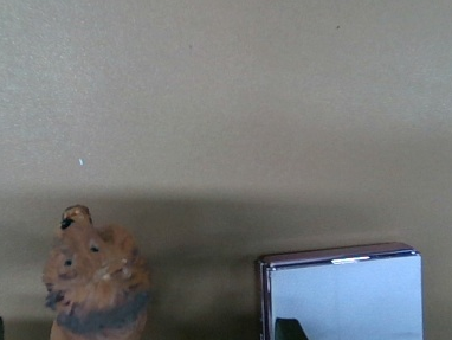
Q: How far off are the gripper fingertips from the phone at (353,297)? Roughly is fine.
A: 10 centimeters.
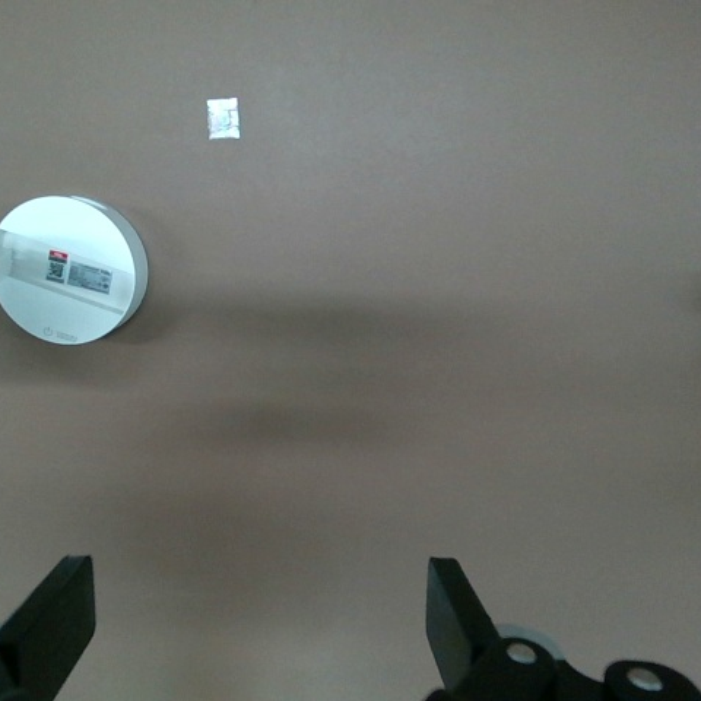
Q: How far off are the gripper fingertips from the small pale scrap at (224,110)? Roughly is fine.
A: 38 centimeters.
